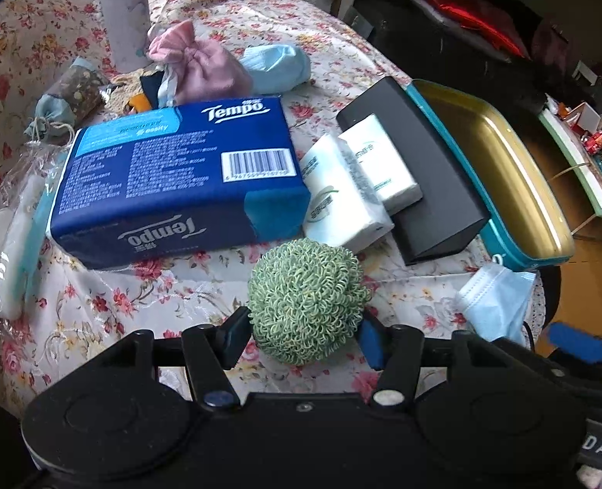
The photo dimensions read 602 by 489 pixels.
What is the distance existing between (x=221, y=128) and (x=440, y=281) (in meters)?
0.189

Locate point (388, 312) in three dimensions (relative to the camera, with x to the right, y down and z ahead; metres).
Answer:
(0.059, 0.046, 0.185)

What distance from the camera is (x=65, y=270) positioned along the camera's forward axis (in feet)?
0.512

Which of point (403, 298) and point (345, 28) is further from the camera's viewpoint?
point (345, 28)

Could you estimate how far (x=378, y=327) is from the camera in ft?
0.359

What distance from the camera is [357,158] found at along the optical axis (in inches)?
7.79

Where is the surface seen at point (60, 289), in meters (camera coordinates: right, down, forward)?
(-0.171, 0.032, 0.150)

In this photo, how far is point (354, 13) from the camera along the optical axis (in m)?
0.855

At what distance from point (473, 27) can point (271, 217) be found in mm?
1128

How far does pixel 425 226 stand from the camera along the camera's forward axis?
188 mm

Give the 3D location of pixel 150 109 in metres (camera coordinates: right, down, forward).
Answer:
(-0.125, -0.112, 0.197)

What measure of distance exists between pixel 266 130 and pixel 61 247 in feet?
0.476

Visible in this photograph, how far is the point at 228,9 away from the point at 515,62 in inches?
45.05

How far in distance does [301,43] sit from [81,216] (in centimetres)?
39.3

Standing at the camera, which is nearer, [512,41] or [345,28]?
[345,28]

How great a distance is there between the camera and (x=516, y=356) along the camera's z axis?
0.230 feet

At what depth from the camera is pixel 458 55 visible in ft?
2.569

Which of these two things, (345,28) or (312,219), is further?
(345,28)

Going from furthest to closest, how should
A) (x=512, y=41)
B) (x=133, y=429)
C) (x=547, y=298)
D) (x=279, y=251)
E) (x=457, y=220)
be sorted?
(x=512, y=41)
(x=547, y=298)
(x=457, y=220)
(x=279, y=251)
(x=133, y=429)

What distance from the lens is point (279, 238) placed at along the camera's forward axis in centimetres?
18.9

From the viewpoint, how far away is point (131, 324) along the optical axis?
153 mm

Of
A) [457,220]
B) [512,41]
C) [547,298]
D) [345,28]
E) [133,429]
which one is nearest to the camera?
[133,429]

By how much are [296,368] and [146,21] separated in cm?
41.6
